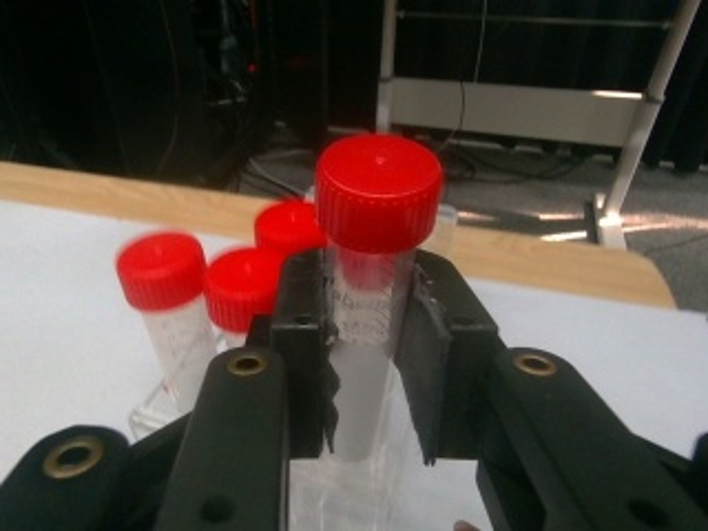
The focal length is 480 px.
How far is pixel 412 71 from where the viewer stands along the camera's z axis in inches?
71.07

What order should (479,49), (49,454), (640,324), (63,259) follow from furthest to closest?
1. (479,49)
2. (63,259)
3. (640,324)
4. (49,454)

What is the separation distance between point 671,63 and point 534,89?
0.326 meters

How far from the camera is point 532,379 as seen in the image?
6.7cm

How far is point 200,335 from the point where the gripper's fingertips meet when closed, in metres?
0.042

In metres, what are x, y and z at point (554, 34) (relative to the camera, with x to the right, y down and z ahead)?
(0.677, -0.787, 1.684)

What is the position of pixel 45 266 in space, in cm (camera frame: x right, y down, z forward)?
(-21.2, 0.1, 31.3)

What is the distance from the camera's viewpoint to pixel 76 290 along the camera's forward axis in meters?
0.294

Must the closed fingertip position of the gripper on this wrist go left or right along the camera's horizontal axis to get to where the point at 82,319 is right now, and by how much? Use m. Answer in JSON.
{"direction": "left", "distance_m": 0.161}

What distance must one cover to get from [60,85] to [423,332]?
64.53 inches

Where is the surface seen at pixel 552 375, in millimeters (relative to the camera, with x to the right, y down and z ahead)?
(27, 15, 69)

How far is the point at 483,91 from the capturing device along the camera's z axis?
1.493 m

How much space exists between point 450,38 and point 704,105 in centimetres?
89.7

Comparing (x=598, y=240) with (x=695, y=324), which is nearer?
(x=695, y=324)

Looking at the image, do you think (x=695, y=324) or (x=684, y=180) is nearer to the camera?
(x=695, y=324)

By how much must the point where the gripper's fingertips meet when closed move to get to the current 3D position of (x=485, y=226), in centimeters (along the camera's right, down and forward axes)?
(41.1, -12.8, 144.0)

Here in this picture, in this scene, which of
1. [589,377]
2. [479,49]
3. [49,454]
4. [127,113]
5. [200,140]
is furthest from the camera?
[479,49]

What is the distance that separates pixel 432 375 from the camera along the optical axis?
3.11 inches

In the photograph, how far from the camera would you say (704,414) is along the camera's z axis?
0.236m

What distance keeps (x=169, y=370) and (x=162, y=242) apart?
0.036 m

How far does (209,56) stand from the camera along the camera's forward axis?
5.684 ft

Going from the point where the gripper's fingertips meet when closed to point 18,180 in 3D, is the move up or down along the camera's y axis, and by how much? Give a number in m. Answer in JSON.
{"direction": "up", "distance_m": 0.094}

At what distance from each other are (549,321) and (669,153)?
1973 millimetres

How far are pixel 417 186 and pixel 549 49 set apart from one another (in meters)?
1.926

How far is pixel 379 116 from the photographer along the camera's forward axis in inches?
61.81

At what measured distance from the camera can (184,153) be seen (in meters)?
1.525

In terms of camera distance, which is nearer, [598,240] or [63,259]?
[63,259]
